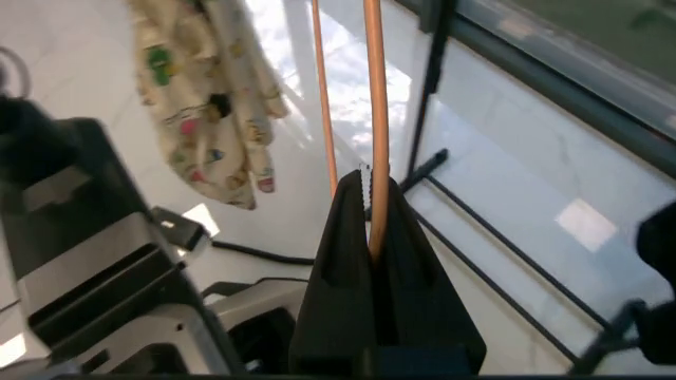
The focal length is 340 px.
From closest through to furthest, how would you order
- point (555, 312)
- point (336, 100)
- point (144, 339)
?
point (144, 339), point (555, 312), point (336, 100)

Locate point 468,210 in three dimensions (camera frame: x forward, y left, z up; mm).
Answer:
(1184, -455, -71)

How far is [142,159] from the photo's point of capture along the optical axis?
4.504 feet

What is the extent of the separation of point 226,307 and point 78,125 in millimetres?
499

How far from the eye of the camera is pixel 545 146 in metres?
1.28

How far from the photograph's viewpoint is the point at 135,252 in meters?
0.39

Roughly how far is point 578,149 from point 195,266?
1439mm

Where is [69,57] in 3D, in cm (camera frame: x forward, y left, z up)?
(175.1, 139.4, 69.0)

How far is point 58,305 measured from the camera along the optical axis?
363mm

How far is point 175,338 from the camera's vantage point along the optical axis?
344 millimetres

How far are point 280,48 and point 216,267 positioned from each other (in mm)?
1127

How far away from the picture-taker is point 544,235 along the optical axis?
1.12 metres

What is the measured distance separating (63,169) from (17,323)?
1083mm

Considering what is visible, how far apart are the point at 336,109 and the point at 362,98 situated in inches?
5.01

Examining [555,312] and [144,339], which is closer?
[144,339]

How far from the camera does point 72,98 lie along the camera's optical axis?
1577mm

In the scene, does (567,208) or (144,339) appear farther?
(567,208)

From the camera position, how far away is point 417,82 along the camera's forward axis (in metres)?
1.49

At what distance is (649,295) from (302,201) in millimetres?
1111

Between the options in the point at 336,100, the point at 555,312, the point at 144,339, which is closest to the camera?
the point at 144,339

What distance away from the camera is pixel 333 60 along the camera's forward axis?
63.63 inches

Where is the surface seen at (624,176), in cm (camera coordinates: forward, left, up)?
(118.8, -101.1, 4.7)

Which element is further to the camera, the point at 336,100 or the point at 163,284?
the point at 336,100
